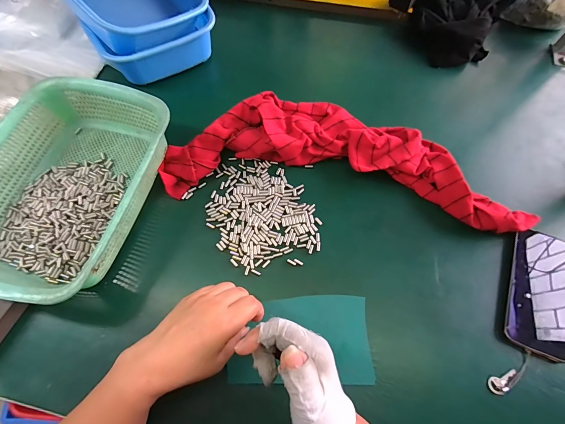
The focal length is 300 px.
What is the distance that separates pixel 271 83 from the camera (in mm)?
750

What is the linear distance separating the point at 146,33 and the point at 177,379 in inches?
20.09

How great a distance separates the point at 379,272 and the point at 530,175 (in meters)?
0.308

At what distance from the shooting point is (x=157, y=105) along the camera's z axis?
0.415 meters

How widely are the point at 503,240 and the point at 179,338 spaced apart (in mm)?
435

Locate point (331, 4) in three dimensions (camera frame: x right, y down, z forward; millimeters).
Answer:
(105, -444, 636)

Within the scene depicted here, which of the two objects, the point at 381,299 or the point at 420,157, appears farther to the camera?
the point at 420,157

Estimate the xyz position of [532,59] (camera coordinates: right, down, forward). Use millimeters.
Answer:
(500, -305, 593)

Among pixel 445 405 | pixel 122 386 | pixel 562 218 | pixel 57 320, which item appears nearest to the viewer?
pixel 122 386

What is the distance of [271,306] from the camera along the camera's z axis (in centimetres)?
38.2

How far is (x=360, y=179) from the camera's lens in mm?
461

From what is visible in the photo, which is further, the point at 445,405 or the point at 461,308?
the point at 461,308

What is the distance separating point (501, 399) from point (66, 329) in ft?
1.740

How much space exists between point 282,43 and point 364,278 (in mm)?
582

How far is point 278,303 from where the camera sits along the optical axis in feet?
1.262

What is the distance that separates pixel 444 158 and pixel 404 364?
288 millimetres

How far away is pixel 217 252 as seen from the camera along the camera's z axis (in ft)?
1.349

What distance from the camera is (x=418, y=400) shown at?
342 mm

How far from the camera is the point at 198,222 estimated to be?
431 mm

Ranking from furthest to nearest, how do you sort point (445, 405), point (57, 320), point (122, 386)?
point (57, 320) > point (445, 405) > point (122, 386)

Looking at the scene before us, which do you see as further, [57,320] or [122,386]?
[57,320]

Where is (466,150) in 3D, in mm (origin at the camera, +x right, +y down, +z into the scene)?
(326, -109, 527)

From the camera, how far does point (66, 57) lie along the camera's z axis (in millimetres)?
554
